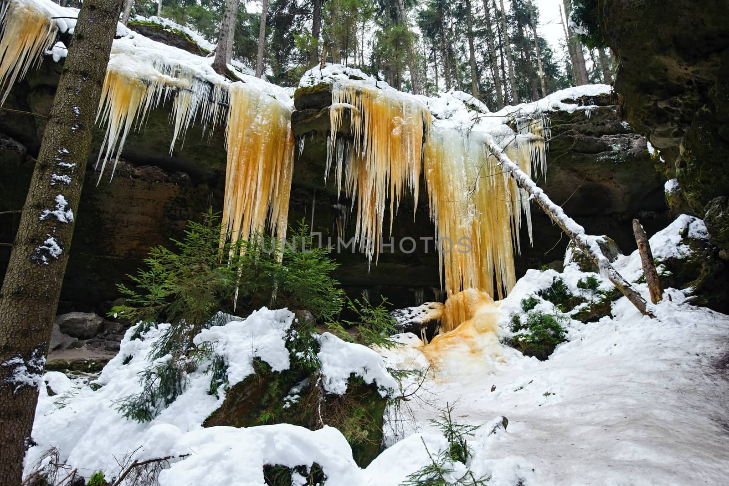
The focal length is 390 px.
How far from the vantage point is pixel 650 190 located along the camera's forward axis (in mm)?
9742

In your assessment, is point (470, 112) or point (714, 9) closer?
point (714, 9)

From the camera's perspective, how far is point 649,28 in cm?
302

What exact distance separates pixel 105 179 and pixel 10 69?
7.96 ft

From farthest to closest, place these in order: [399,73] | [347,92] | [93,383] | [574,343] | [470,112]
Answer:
[399,73], [470,112], [347,92], [574,343], [93,383]

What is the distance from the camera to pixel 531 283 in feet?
24.5

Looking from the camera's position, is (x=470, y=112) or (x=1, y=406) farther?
(x=470, y=112)

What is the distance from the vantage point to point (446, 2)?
67.0 ft

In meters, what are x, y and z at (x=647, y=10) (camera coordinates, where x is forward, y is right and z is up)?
(2.91, 2.10, 1.73)

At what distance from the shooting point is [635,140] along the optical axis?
8766 mm

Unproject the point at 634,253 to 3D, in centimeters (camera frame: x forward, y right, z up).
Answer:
(662, 455, -17)

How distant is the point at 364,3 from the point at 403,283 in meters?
8.54

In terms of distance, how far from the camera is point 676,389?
10.2 feet

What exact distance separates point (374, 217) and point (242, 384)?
20.6 ft

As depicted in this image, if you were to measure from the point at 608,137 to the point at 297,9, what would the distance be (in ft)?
45.9

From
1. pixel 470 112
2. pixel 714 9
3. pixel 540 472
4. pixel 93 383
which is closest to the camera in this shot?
pixel 540 472

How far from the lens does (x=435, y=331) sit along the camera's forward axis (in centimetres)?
952

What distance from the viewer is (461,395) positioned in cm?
505

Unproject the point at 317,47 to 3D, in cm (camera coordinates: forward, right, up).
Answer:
(1180, -142, 588)

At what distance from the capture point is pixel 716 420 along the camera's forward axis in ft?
8.51

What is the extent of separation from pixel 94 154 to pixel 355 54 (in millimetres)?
9193

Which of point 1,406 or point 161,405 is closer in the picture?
point 1,406

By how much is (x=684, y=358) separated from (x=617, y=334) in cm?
136
